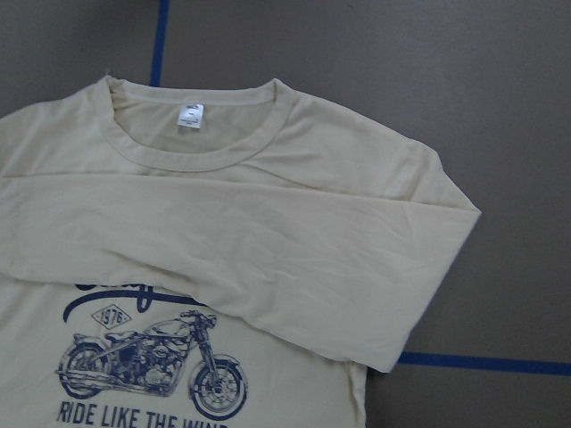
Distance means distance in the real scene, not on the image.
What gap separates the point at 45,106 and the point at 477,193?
419 mm

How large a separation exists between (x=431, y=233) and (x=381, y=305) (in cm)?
7.4

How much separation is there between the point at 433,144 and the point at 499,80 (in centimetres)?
8.3

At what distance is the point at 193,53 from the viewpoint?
403mm

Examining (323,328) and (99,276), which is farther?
(99,276)

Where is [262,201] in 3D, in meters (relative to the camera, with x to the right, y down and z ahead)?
(-0.022, -0.011, 0.375)

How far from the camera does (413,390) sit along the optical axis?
34.0 centimetres

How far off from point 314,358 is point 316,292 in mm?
54

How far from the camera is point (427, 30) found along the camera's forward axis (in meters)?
0.381

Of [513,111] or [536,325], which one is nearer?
[536,325]

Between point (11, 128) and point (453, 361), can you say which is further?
point (11, 128)

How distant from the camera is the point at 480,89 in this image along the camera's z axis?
1.208 ft

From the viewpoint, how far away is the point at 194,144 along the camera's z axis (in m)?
0.390

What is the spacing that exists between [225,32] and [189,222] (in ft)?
0.619

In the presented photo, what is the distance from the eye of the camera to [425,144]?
0.367 m

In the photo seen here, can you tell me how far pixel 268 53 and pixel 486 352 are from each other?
32.9 centimetres

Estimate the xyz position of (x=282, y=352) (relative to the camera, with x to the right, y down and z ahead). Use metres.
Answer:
(-0.004, 0.120, 0.352)

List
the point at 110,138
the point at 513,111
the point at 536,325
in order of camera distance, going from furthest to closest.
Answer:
the point at 110,138 > the point at 513,111 > the point at 536,325

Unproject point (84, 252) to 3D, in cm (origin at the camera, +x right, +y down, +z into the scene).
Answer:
(-18.9, 3.8, 38.6)

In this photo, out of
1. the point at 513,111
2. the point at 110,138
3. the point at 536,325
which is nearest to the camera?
the point at 536,325

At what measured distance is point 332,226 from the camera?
1.192 feet

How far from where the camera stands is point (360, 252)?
35.4 centimetres

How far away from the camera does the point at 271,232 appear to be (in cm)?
37.0
